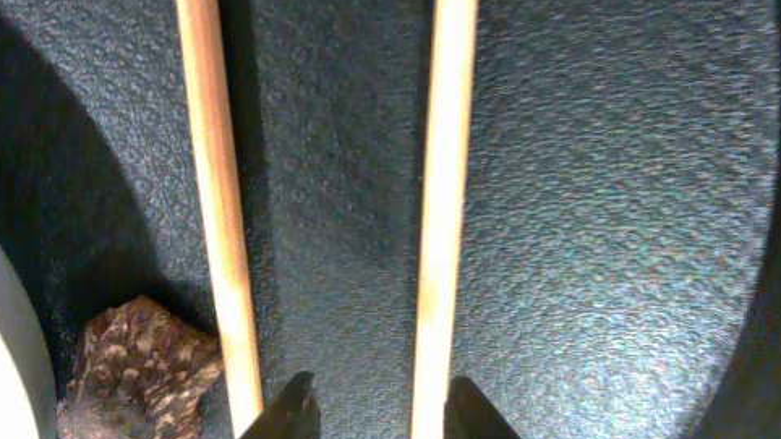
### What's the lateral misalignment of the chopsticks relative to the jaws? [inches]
1.3 inches left

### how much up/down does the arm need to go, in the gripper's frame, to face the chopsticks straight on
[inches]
1.5 inches up

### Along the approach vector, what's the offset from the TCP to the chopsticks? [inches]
around 0.9 inches

